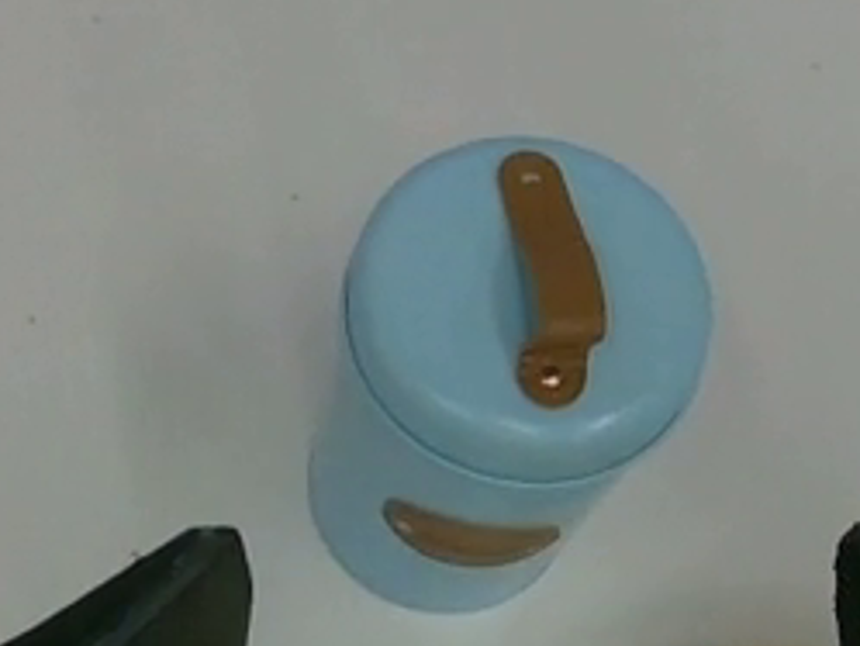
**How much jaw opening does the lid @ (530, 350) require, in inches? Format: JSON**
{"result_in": 4.0}

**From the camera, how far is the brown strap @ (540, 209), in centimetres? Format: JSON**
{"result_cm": 38.9}

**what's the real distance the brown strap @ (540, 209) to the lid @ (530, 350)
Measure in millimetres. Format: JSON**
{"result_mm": 46}

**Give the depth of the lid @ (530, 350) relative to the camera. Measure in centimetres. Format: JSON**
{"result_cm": 36.9}

